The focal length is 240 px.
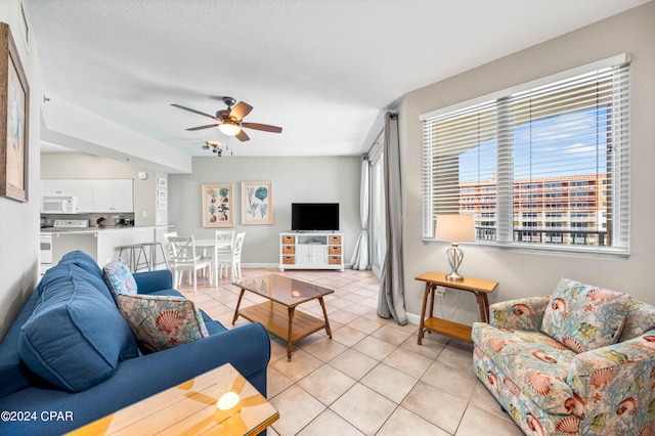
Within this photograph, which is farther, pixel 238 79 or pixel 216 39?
pixel 238 79

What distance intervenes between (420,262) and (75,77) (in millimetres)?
4050

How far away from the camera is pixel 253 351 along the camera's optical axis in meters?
1.22

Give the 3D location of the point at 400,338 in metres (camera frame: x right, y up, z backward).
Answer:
(0.73, -1.20, -2.45)

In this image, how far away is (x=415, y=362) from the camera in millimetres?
2033

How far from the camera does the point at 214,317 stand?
288 cm

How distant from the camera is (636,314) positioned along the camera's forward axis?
138 cm

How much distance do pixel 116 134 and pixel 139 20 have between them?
2.67 meters

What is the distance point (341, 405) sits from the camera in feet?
5.20

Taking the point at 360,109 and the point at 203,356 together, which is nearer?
the point at 203,356

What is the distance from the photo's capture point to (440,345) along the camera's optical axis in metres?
2.30

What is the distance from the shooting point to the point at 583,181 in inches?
75.2

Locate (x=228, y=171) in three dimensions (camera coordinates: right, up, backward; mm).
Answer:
(-2295, 1082, -5688)

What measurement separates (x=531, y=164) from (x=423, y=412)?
84.3 inches

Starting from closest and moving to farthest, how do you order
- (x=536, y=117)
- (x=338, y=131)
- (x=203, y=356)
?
(x=203, y=356)
(x=536, y=117)
(x=338, y=131)

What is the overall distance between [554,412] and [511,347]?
348mm

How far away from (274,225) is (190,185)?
2177 millimetres

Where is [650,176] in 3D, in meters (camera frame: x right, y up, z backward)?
(2.17, 0.28, -1.64)

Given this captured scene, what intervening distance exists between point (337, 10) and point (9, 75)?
179cm

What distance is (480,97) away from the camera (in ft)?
7.61

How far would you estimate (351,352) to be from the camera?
219 cm

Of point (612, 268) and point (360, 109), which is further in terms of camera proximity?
point (360, 109)

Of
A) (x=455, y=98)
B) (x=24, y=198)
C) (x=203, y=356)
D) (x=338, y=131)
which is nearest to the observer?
(x=203, y=356)
